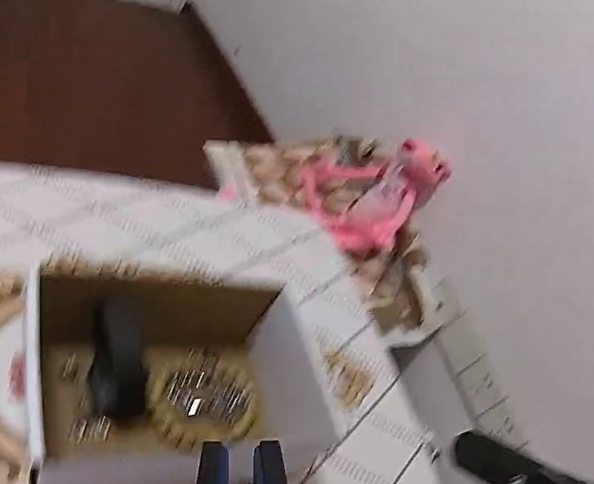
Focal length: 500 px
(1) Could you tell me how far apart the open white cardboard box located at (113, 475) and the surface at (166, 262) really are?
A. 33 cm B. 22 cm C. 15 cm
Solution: B
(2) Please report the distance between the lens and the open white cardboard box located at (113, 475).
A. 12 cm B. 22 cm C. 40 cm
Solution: B
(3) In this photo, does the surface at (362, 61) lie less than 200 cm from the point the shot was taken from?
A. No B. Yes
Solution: B
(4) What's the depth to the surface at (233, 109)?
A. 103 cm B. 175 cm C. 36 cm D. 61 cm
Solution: B
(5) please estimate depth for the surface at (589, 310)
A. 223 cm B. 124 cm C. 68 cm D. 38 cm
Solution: C
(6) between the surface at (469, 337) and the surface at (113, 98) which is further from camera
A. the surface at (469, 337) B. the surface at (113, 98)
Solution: B
